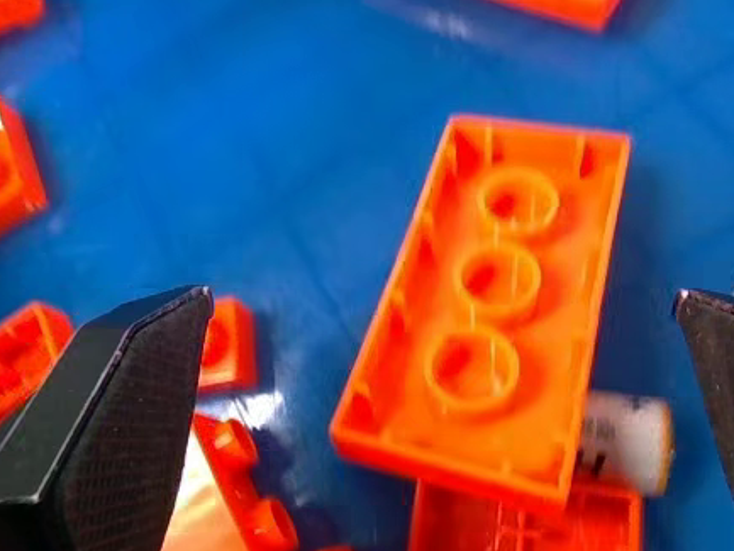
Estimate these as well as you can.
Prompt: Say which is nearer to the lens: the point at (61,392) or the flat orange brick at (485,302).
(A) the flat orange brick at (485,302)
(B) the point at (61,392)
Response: B

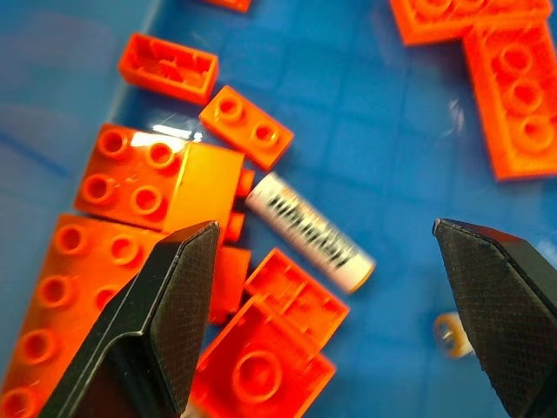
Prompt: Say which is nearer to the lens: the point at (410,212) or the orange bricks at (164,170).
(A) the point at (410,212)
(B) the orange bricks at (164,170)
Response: B

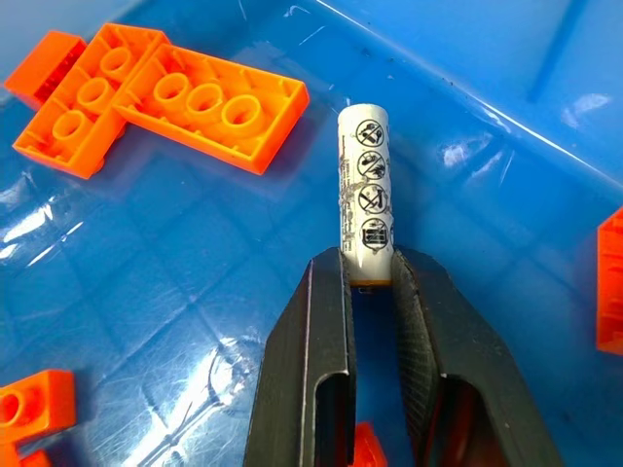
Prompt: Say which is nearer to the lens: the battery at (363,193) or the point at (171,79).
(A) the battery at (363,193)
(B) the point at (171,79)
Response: A

